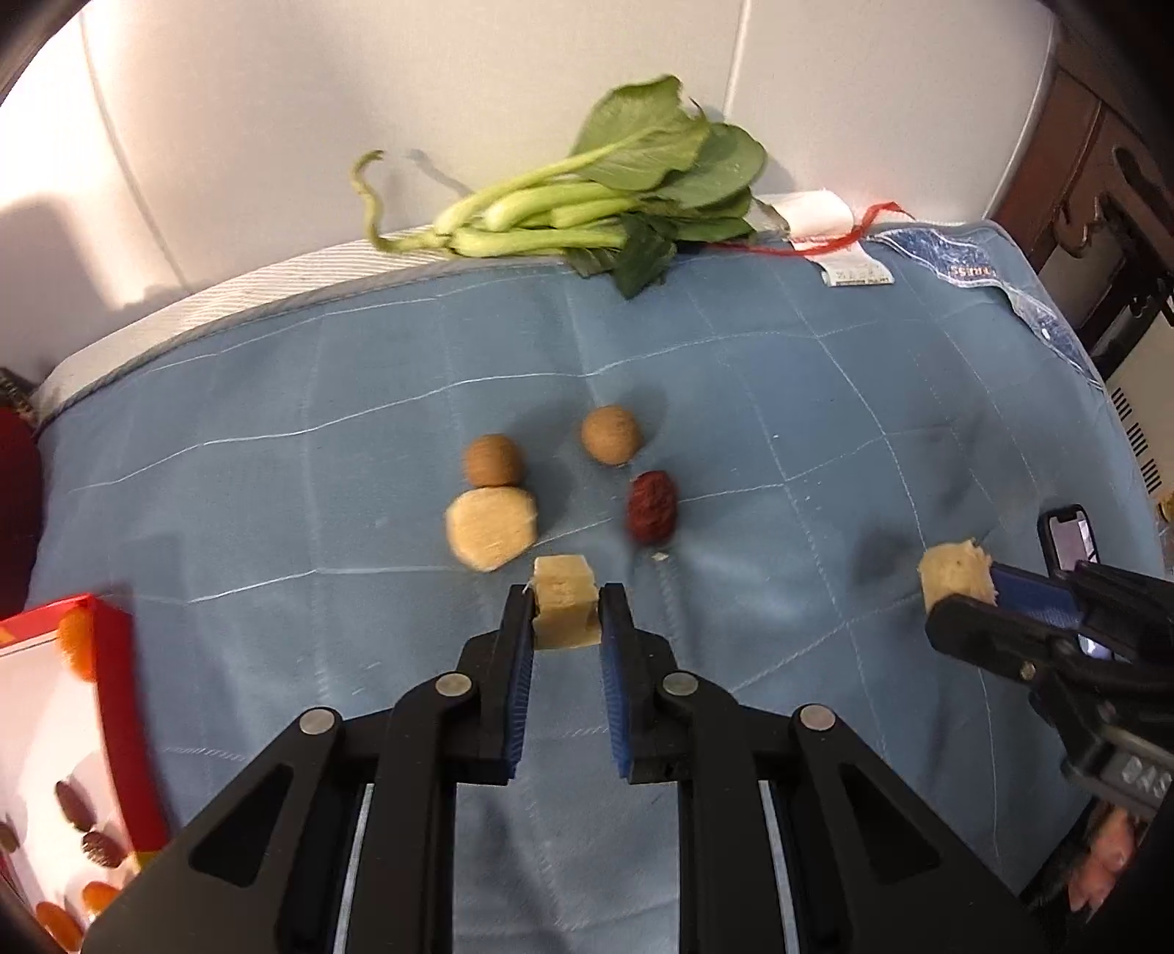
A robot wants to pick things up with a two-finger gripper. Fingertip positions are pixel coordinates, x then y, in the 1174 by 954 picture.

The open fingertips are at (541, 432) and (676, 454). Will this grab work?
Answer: Yes

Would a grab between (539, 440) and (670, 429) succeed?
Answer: Yes

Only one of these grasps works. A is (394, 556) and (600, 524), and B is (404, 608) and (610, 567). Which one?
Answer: A

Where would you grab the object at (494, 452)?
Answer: [[423, 516], [562, 499]]

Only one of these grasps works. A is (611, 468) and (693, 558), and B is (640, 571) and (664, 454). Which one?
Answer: B

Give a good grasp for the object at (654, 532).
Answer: [[625, 587], [673, 441]]

